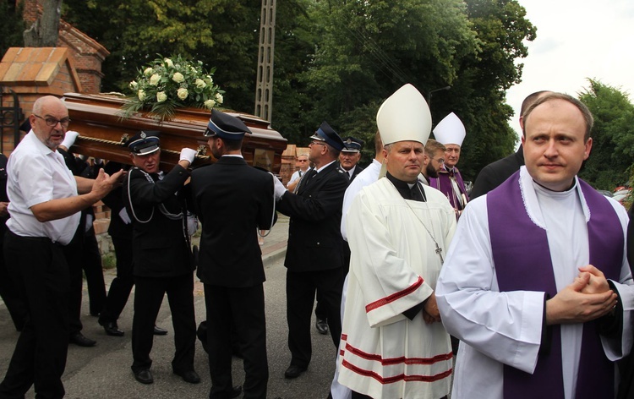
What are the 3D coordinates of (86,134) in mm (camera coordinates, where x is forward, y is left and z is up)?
(4617, 1972, 554)

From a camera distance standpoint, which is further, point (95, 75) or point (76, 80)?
point (95, 75)

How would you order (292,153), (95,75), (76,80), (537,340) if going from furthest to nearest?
(292,153) > (95,75) > (76,80) > (537,340)

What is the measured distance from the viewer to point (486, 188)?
342 cm

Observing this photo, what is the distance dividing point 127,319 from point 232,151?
9.25ft

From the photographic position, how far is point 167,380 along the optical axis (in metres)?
4.26

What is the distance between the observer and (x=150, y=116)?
4.37 metres

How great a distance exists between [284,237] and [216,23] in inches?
553

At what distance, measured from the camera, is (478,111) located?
34031 millimetres

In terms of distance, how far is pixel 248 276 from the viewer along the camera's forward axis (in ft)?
12.5

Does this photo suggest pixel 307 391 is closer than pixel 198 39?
Yes

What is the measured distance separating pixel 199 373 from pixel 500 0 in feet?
113

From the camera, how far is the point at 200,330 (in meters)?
4.76

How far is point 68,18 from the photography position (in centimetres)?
2241

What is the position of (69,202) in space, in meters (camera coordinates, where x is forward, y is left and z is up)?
(3.43, 1.57, -0.02)

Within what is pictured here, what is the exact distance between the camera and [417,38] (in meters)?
27.2

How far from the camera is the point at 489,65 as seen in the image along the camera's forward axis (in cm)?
3294

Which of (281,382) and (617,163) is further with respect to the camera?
(617,163)

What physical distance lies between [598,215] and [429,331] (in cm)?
107

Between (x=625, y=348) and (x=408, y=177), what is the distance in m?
1.35

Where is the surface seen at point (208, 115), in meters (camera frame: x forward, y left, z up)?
(4.39, 0.88, 0.68)

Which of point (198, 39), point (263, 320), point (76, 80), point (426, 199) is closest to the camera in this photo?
point (426, 199)

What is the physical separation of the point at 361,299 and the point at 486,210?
106cm
